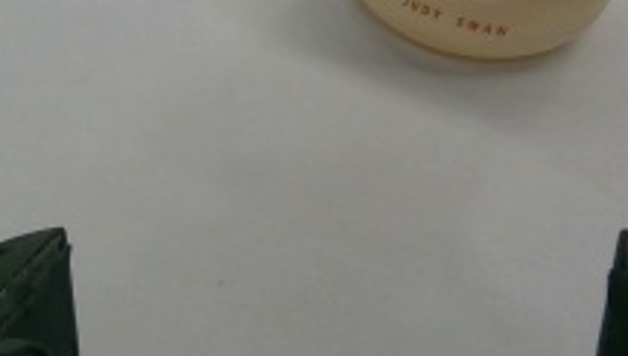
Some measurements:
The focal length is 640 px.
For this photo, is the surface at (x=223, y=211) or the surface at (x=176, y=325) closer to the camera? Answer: The closer one is the surface at (x=176, y=325).
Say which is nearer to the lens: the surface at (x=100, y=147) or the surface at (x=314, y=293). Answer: The nearer one is the surface at (x=314, y=293).
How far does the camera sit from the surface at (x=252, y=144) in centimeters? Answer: About 21.2 cm.
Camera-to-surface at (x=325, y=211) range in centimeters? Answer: Around 19.6 cm.
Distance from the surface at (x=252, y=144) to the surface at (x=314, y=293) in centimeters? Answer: About 5.9 cm.
